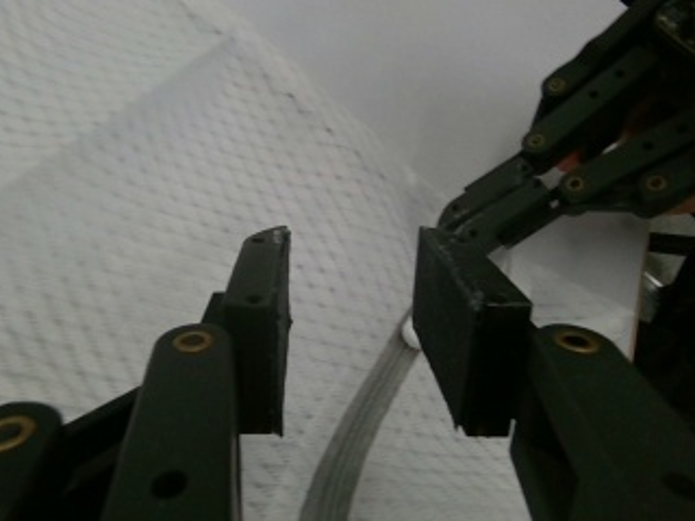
Query: Tell me the distance from the viewpoint to the surface at [133, 239]. Give it in mm.
Result: 138
Query: Please report the distance between the lens and the grey zipper tape at [368, 417]. Give it in mm.
Result: 147
Query: What's the camera's distance to the surface at [200, 229]? Give it in mm.
Result: 149
Query: How far away does the surface at [118, 365] sit from the point where this was shot? Give it in mm.
Result: 123
Query: How much distance separates the camera from the surface at [194, 124]? Give it in mm.
Result: 164
Query: Between the surface at [331, 448] and the surface at [491, 274], which is at greater depth?
Result: surface at [331, 448]
